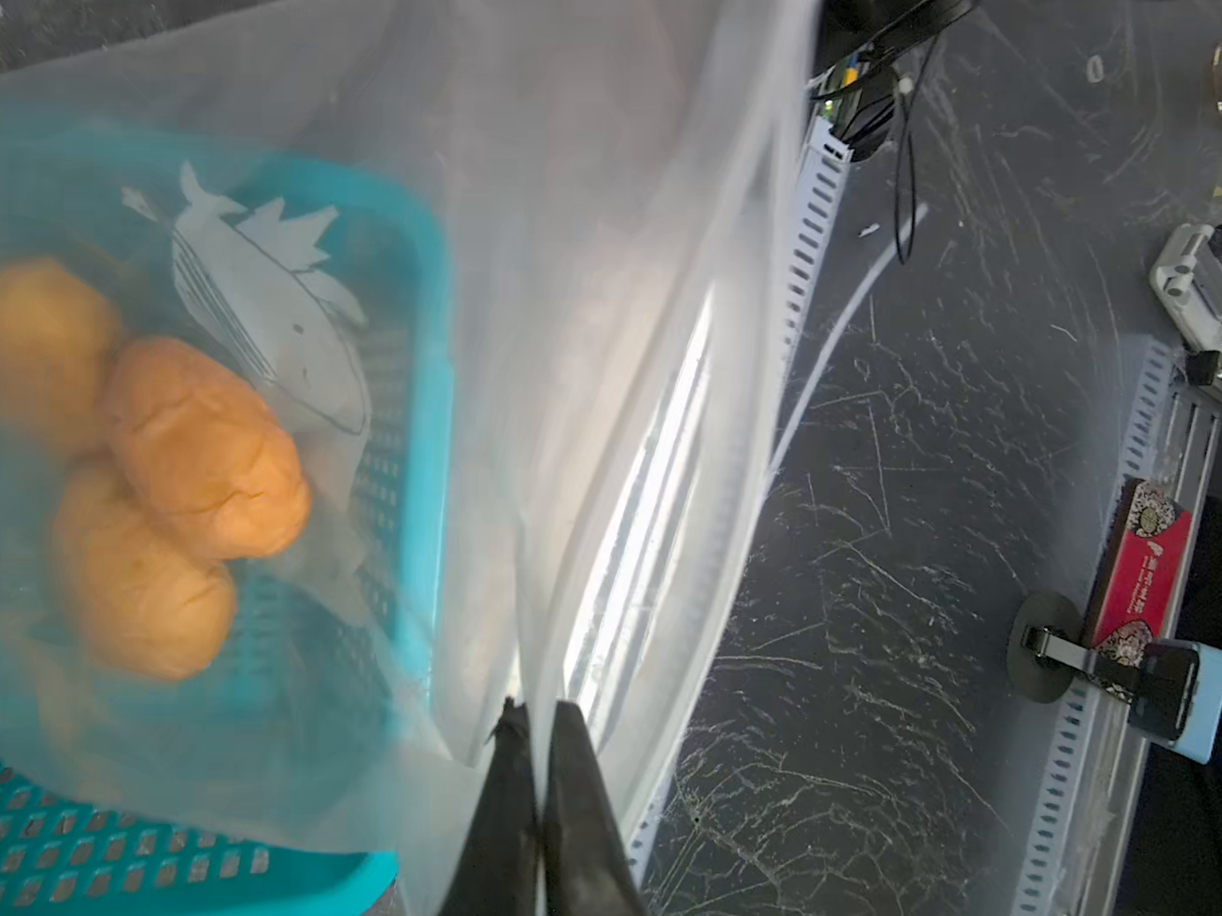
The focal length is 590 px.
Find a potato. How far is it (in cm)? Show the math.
Pixel: (206, 454)
Opposite edges: (116, 363), (293, 541)
Apparent size = √((293 − 116)² + (541 − 363)²) = 251 px
Real size ≈ 9.2 cm
Depth = focal length × real size ÷ apparent size = 590 × 9.2 ÷ 251 = 21.6 cm
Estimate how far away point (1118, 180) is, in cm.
50.1
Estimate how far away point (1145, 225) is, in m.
0.513
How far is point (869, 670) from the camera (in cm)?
42.6
